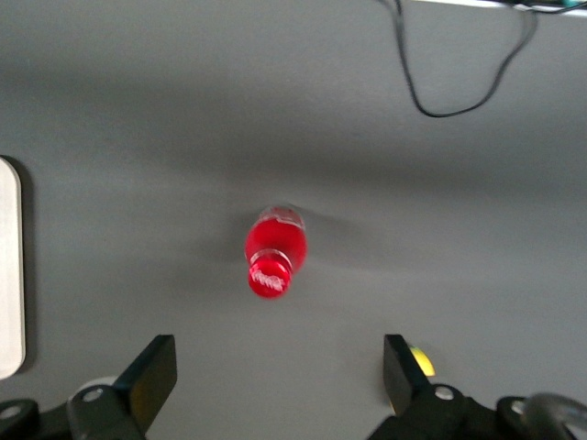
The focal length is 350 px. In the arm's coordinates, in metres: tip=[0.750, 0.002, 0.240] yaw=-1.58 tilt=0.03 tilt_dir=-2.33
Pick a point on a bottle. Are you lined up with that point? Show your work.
Bottle: at (276, 247)
Spot straight below the gripper: (280, 288)
Gap right in the picture ≈ -0.004 m
Gap up in the picture ≈ 0.020 m
Picture right, in the arm's axes = (cos(yaw), sin(yaw)) = (cos(-1.58), sin(-1.58)) = (-0.009, -1.000)
Picture up, in the arm's axes = (-sin(yaw), cos(yaw)) = (1.000, -0.009)
Move = gap right · picture right + gap up · picture up = -0.004 · (-0.009, -1.000) + 0.020 · (1.000, -0.009) = (0.020, 0.004) m
New position = tip + move = (0.750, 0.002) + (0.020, 0.004) = (0.770, 0.006) m
Length of the move = √(0.020² + 0.004²) = 0.02040 m
Lined up (within 0.02 m)? 0.02040 ≥ 0.02, so no
